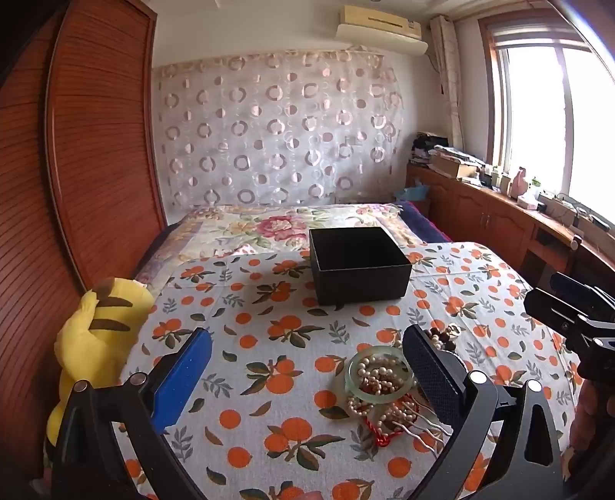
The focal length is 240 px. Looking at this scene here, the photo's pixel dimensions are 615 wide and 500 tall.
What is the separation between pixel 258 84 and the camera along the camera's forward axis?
1597mm

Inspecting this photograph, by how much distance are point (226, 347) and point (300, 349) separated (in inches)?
3.42

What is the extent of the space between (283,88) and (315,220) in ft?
4.417

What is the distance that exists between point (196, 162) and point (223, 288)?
2000 mm

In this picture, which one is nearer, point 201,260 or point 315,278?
point 315,278

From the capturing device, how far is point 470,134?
155.6 centimetres

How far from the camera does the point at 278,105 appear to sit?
5.662 feet

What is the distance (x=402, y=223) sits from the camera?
1286 mm

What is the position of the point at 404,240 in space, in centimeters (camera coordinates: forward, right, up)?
(109.3, 47.9, 10.2)

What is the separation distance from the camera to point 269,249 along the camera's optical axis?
1036 mm

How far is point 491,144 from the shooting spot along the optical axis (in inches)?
53.62

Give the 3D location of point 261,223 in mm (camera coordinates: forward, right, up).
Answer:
(1282, -250, 211)

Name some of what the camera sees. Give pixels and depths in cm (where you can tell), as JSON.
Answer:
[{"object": "open black box", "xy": [359, 265]}, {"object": "wooden cabinet", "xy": [500, 215], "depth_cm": 110.3}, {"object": "yellow plush toy", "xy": [100, 339]}, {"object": "floral quilt", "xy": [288, 227], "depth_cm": 122.5}, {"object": "pale green jade bangle", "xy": [379, 375]}, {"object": "wooden wardrobe", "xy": [77, 154]}]

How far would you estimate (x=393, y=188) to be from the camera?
86.52 inches

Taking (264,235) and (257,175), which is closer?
(264,235)

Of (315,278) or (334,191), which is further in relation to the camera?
(334,191)

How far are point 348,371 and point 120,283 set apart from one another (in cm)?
54.8

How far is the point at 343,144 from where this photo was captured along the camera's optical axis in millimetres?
1973
